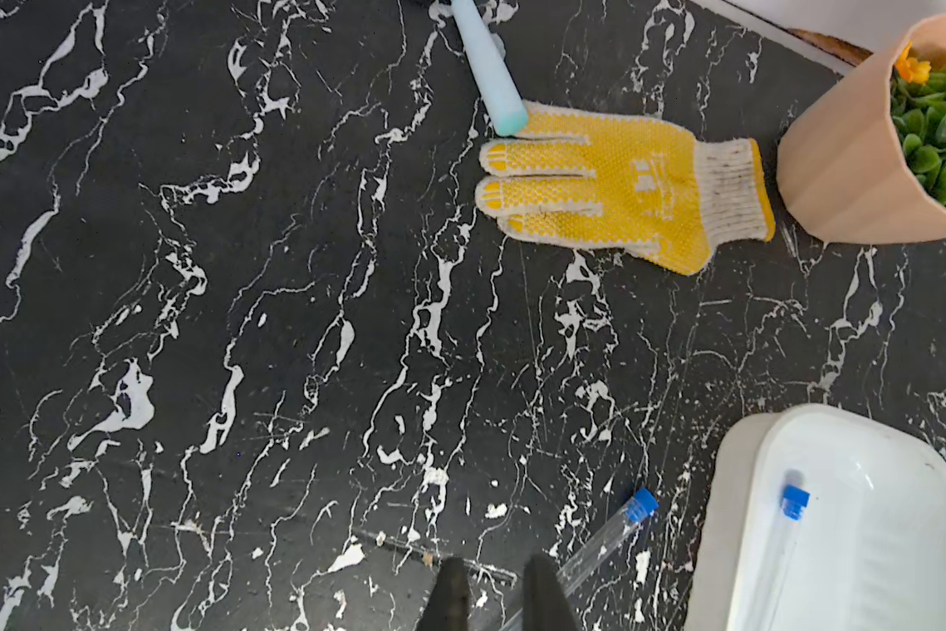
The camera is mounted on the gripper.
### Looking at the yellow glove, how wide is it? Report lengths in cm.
The yellow glove measures 10 cm across.

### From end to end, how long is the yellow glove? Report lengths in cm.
The estimated length of the yellow glove is 24 cm.

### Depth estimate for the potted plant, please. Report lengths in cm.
Relative to the camera, the potted plant sits at a depth of 35 cm.

